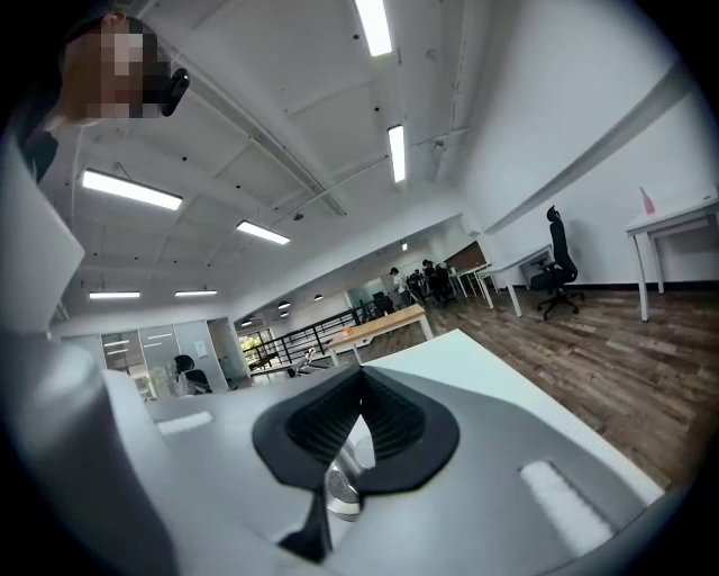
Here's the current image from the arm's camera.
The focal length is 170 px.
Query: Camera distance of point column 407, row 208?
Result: The depth is 3.75 m.
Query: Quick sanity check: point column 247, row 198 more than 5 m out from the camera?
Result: no
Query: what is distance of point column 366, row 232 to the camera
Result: Roughly 3.98 m from the viewpoint.
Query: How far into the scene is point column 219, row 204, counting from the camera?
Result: Its depth is about 2.33 m.
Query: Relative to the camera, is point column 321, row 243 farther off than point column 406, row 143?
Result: yes
